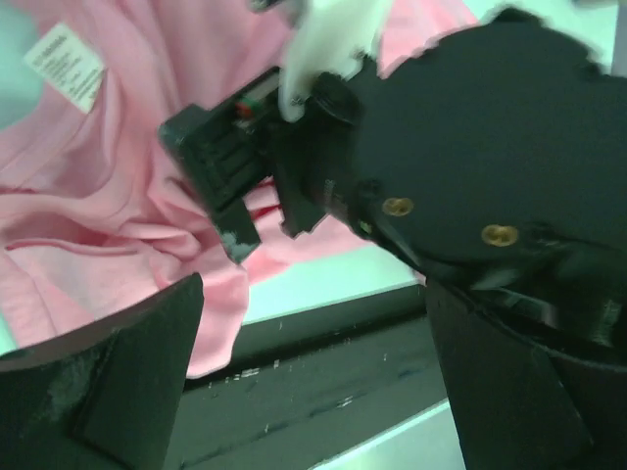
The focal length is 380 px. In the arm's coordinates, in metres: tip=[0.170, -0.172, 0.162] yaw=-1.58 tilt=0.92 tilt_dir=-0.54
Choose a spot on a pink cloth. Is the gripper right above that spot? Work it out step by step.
Pink cloth: pixel (101, 224)
Spot straight below the gripper: (240, 257)
Error right in the image ≈ -0.060 m
Error up in the image ≈ 0.015 m
Image right, in the arm's axes = (cos(yaw), sin(yaw)) = (cos(-1.58), sin(-1.58)) = (-0.009, -1.000)
Image up, in the arm's axes = (-sin(yaw), cos(yaw)) = (1.000, -0.009)
Move = error right × image right + error up × image up = -0.060 × (-0.009, -1.000) + 0.015 × (1.000, -0.009) = (0.016, 0.060) m
Target = tip + move = (0.170, -0.172) + (0.016, 0.060) = (0.186, -0.112) m
Length of the move = √(0.016² + 0.060²) = 0.062 m
Lined up (within 0.02 m)? 0.062 ≥ 0.02, so no
